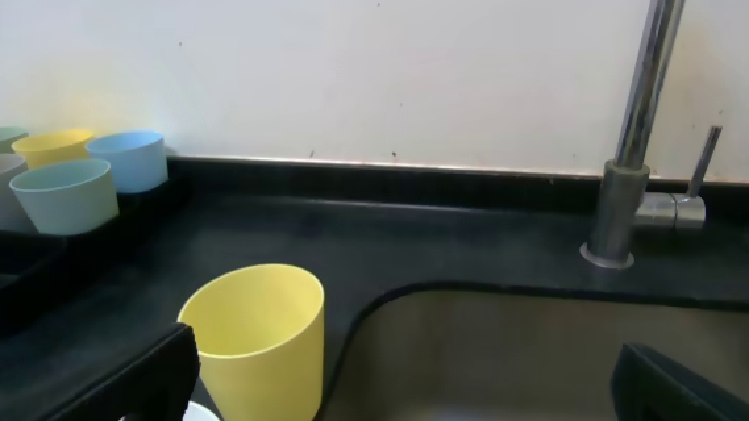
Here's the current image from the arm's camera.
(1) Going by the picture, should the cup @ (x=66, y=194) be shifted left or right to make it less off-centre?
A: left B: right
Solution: B: right
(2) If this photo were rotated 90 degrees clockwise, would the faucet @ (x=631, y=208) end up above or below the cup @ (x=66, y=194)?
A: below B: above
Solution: A: below
